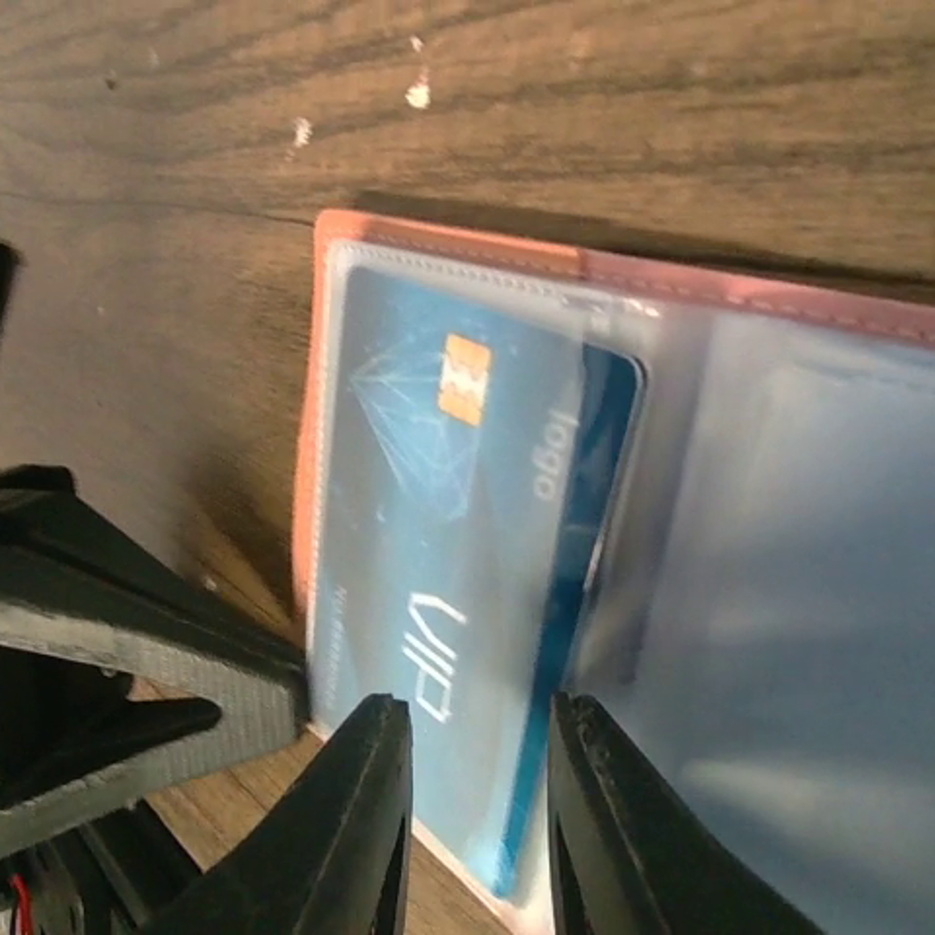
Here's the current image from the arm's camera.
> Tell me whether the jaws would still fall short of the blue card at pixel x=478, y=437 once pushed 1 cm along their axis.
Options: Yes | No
Yes
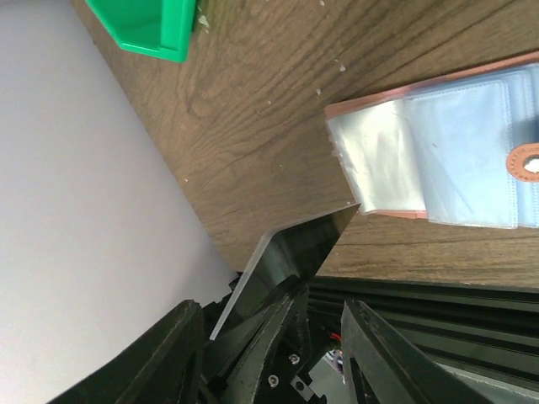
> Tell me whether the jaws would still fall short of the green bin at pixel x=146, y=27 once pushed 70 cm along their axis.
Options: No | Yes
No
